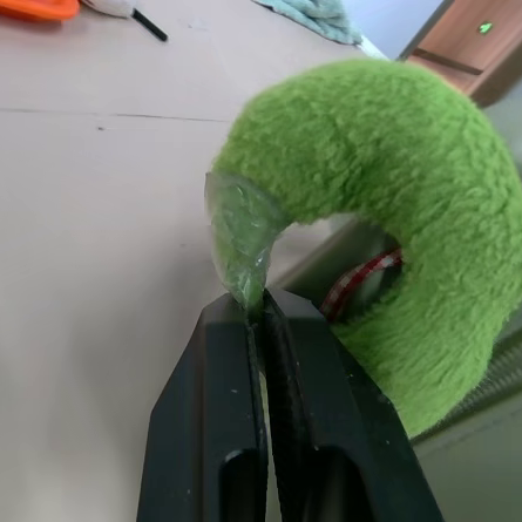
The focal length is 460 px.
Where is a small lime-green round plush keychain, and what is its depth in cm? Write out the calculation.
Location: (399, 210)
Opposite edges: (241, 113), (505, 319)
Apparent size = sqrt((505 - 241)^2 + (319 - 113)^2) = 335 px
Actual size: about 5.8 cm
Depth = focal length * actual size / apparent size = 460 * 5.8 / 335 = 8.0 cm
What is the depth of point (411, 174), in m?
0.074
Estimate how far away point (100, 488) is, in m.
0.141
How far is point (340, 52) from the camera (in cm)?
64.7
